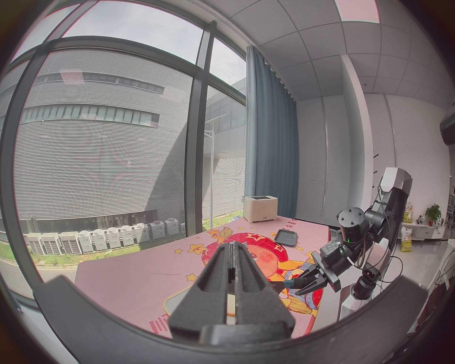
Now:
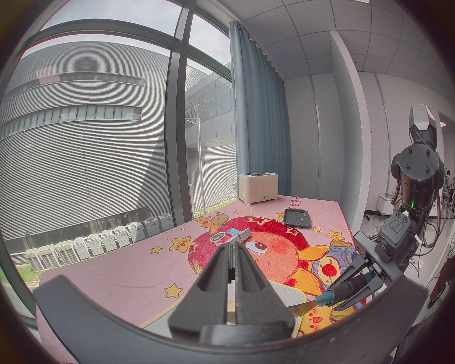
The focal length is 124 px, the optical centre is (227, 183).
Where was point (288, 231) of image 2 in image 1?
[276, 247]
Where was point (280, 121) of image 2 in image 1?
[290, 143]
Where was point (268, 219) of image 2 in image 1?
[263, 236]
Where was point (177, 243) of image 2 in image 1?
[193, 248]
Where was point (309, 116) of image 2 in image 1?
[318, 138]
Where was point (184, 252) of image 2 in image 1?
[199, 254]
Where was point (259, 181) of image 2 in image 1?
[261, 203]
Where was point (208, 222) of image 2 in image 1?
[217, 234]
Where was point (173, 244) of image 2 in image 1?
[190, 248]
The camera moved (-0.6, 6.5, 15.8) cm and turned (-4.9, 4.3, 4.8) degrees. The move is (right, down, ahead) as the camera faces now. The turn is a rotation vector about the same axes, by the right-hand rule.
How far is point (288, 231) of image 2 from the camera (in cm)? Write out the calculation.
In image 1: (276, 247)
Lens distortion: too large to triangulate
Depth by eye: about 39.5 cm
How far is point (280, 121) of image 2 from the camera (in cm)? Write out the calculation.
In image 1: (290, 143)
Lens distortion: too large to triangulate
Depth by eye: about 187.4 cm
